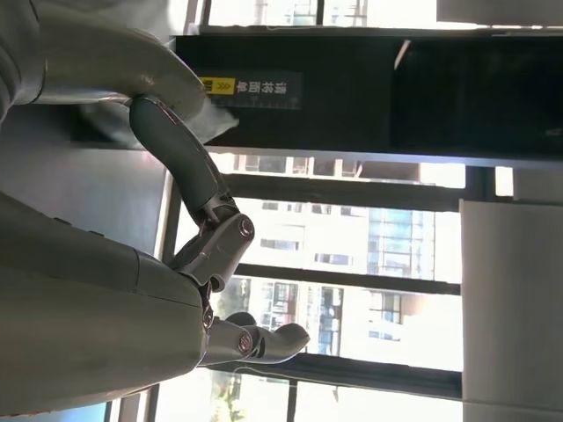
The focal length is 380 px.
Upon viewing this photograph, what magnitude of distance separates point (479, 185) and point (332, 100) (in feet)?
5.856

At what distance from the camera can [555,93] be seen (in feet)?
1.296

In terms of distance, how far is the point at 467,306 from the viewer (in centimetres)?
168.9

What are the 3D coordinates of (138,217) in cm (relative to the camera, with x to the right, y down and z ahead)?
(-28.1, 1.3, 72.0)

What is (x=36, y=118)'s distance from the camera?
387mm

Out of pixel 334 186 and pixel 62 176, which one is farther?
pixel 334 186

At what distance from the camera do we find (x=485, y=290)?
5.542 ft

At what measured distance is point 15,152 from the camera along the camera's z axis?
36.1 centimetres

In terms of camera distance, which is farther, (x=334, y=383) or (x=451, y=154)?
(x=334, y=383)

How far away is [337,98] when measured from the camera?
420 millimetres

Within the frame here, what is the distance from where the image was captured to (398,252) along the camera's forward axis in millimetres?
2107

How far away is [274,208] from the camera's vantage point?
2.289 metres

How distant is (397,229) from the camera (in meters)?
2.129

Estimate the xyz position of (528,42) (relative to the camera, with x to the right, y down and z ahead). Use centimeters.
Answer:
(24.3, -16.7, 39.8)

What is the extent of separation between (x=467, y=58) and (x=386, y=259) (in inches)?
70.96

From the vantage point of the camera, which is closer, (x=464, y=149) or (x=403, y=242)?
(x=464, y=149)

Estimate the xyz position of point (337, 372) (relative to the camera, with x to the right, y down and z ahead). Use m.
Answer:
(0.281, 0.825, 1.951)

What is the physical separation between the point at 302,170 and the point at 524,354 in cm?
136.0

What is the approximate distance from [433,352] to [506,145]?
6.009 ft

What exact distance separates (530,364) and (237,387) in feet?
4.470

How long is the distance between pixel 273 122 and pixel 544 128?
27.0cm
